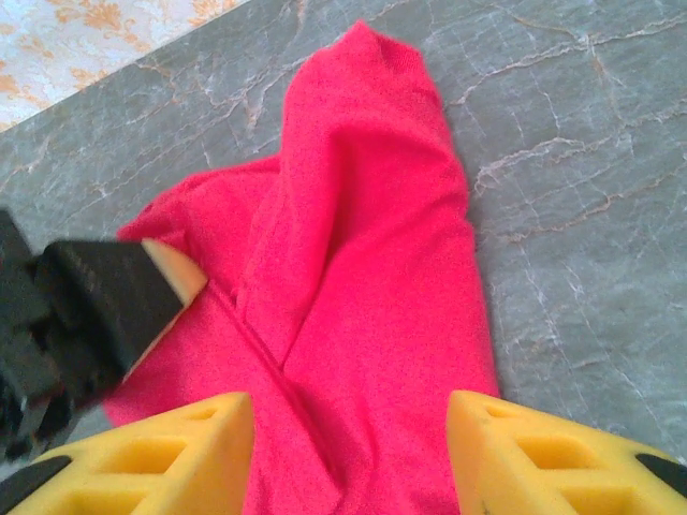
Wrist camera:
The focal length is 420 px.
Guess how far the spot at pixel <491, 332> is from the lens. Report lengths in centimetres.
The camera is 15.7 centimetres from the spot at pixel <491, 332>.
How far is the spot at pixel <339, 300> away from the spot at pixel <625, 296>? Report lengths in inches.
It's about 4.0 inches.
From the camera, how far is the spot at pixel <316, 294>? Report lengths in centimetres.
17.6 centimetres or so.
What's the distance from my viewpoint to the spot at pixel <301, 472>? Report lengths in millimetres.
161 millimetres.
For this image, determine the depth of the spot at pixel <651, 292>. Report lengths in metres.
Somewhere near 0.137 metres.
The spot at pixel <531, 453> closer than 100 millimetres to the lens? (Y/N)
Y
